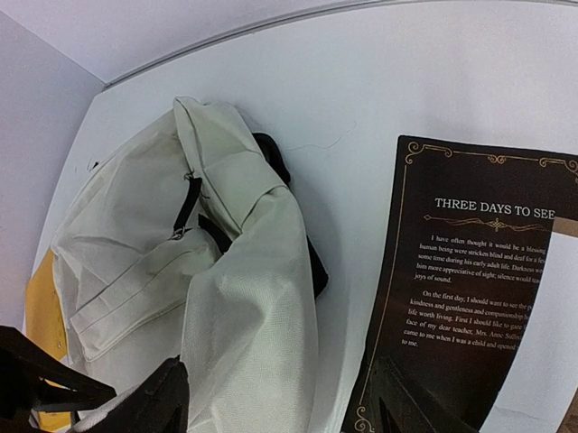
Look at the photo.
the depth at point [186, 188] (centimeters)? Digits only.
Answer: 28.0
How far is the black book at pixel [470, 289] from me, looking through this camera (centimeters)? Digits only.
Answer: 16.4
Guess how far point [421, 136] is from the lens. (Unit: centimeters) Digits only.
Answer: 22.1
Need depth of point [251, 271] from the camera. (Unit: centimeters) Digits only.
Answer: 16.9
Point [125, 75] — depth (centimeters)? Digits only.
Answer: 59.3
